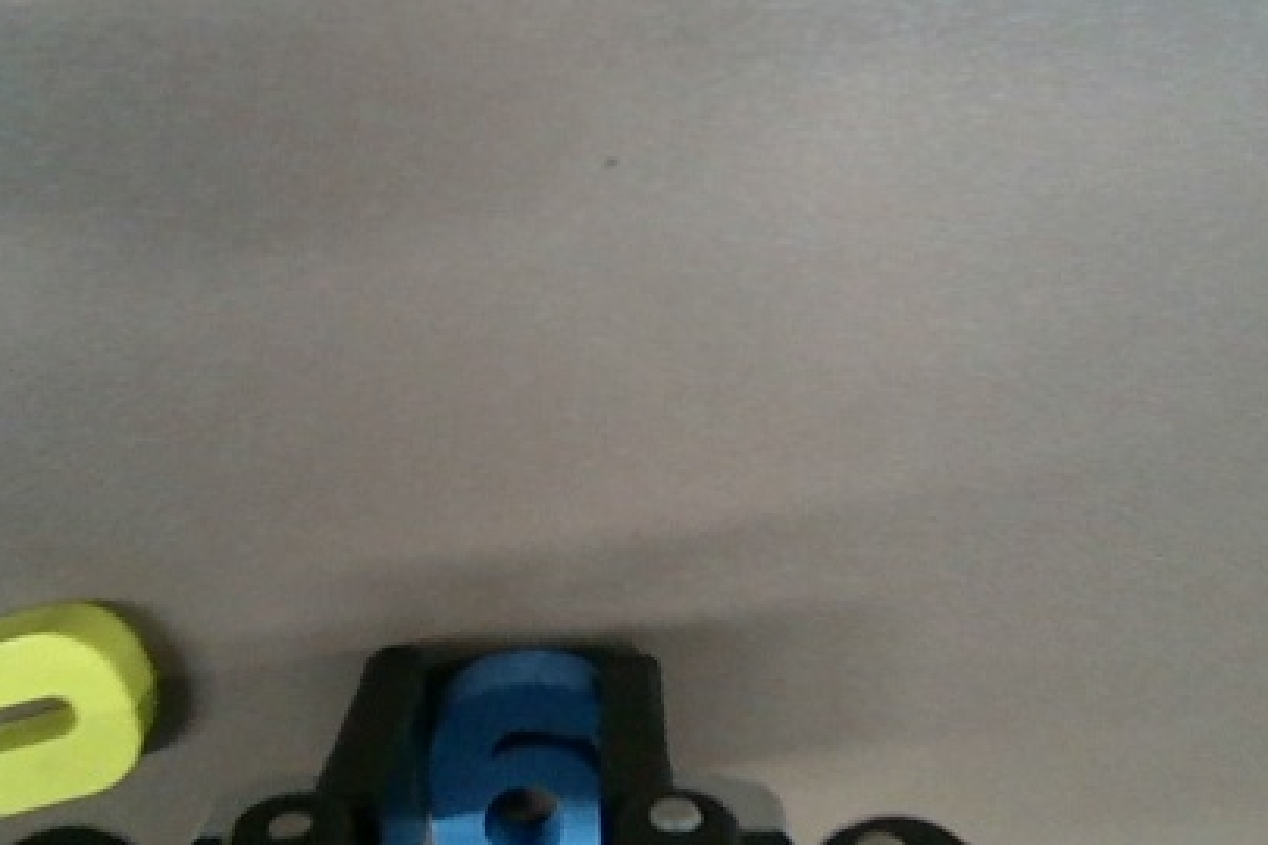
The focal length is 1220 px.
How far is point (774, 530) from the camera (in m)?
0.156
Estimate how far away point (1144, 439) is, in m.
0.156
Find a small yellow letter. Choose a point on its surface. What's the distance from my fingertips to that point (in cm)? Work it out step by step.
Where the fingertips would meet: at (512, 715), depth: about 16.4 cm
Small yellow letter: at (73, 658), depth: about 14.5 cm
Forward = object depth - fingertip depth = 14.5 - 16.4 = -1.9 cm
Right of the fingertips: about -5.2 cm
Down from the fingertips: about -1.3 cm
Straight-line distance = sqrt(forward^2 + right^2 + down^2) = sqrt((-1.9)^2 + (-5.2)^2 + (-1.3)^2) = 5.7 cm
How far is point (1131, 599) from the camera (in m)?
0.163
